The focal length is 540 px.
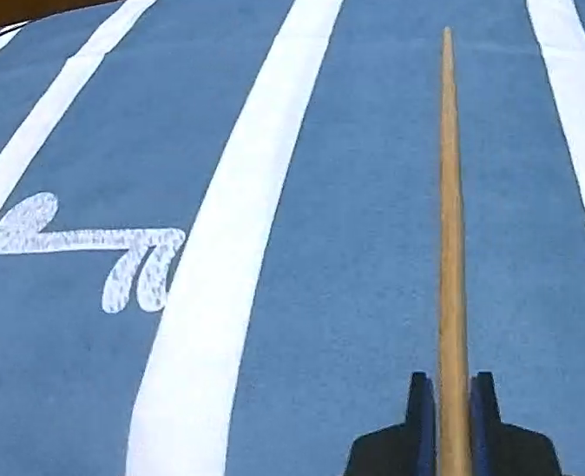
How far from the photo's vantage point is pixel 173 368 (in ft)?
0.484

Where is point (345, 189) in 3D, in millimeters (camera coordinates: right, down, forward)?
(18, -16, 182)

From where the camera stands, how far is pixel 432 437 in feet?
0.297

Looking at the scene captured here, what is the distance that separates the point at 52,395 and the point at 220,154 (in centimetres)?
10.9

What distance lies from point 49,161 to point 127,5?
0.166 m

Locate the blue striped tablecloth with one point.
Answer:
[19,407]

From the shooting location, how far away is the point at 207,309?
0.521 feet

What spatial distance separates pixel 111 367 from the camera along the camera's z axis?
15.1 centimetres

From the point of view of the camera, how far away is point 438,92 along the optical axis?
0.213m

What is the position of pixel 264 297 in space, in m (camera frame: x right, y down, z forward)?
(-0.009, 0.017, 0.158)

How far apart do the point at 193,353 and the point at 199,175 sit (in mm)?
76

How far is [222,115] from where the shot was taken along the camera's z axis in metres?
0.226

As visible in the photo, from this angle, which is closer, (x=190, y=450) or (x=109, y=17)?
(x=190, y=450)

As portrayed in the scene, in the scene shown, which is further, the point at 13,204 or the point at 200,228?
the point at 13,204

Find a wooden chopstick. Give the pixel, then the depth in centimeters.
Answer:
[453,303], 13.6 centimeters

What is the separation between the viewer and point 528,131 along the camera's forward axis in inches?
7.44

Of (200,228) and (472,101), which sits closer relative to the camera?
(200,228)

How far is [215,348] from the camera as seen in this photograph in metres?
0.149

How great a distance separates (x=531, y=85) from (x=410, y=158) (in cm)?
7.4
